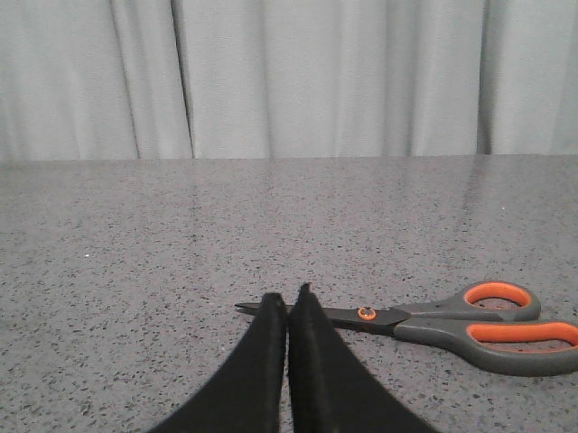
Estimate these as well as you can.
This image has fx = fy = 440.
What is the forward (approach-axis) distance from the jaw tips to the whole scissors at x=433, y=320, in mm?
118 millimetres
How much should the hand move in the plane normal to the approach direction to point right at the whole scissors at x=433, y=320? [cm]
8.5 centimetres to the right; 8.4 centimetres down
